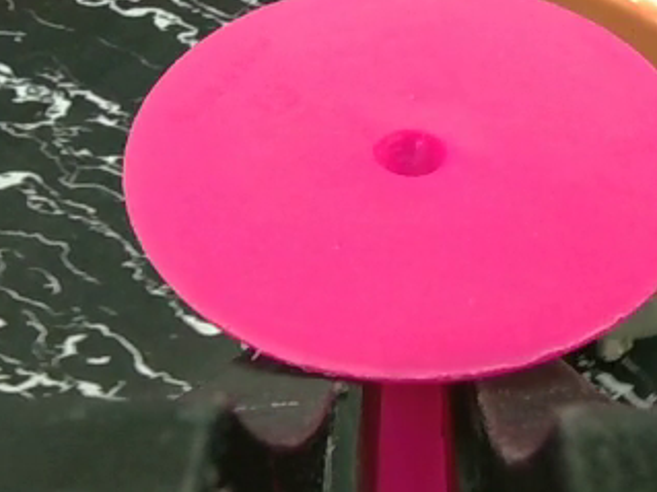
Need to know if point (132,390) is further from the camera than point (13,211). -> no
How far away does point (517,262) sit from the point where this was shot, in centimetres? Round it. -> 9cm
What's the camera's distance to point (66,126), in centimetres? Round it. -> 63cm
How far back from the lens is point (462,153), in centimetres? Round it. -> 10cm
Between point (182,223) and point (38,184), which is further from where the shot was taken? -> point (38,184)
